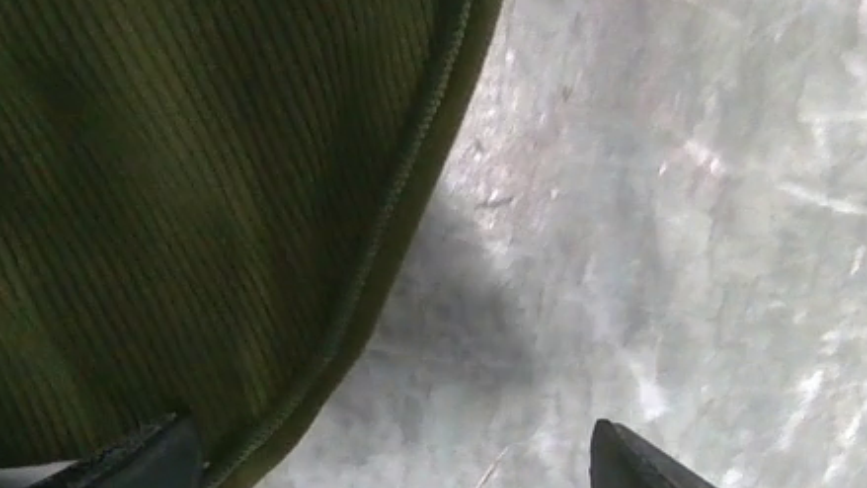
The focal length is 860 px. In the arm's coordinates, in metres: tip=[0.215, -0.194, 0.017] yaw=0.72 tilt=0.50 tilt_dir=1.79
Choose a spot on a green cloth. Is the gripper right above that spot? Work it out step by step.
Green cloth: pixel (28, 109)
Going straight down, the gripper lands at: (375, 401)
Offset right in the picture ≈ -0.049 m
Offset up in the picture ≈ 0.058 m
Picture right, in the arm's axes = (cos(yaw), sin(yaw)) = (cos(0.72), sin(0.72)) = (0.752, 0.659)
Picture up, in the arm's axes = (-sin(yaw), cos(yaw)) = (-0.659, 0.752)
Move = offset right × picture right + offset up × picture up = -0.049 × (0.752, 0.659) + 0.058 × (-0.659, 0.752) = (-0.075, 0.011) m
New position = tip + move = (0.215, -0.194) + (-0.075, 0.011) = (0.140, -0.183) m
Distance to move = √((-0.075)² + 0.011²) = 0.076 m
Lined up (within 0.02 m)? 0.076 ≥ 0.02, so no
